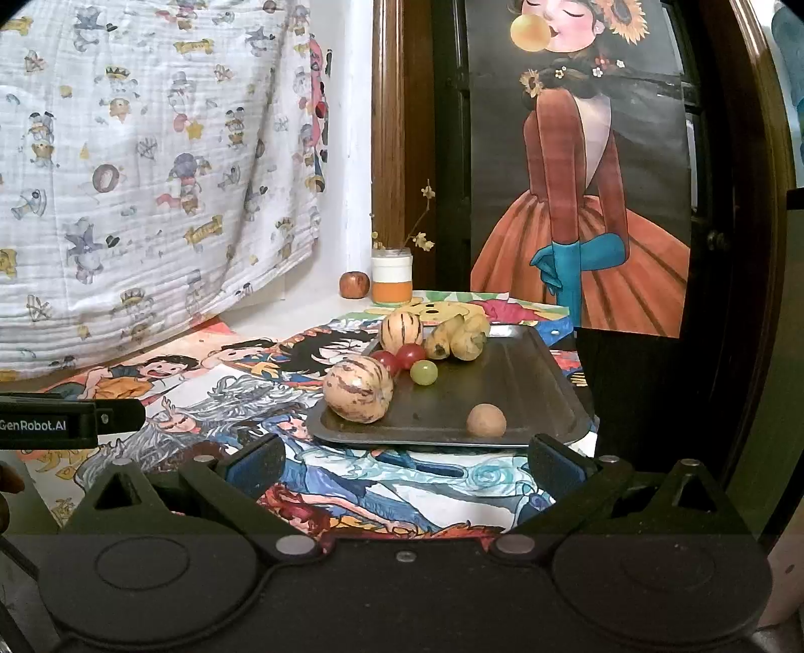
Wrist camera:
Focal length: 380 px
Prompt: Is the metal tray at <515, 375> or the small brown round fruit at <487, 420> the nearer one? Answer in JSON.
Response: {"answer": "small brown round fruit"}

Prompt: Set the gripper width for the small brown round fruit at <487, 420>: how wide is it? (Unit: meters) Answer in JSON.
Response: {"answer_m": 0.026}

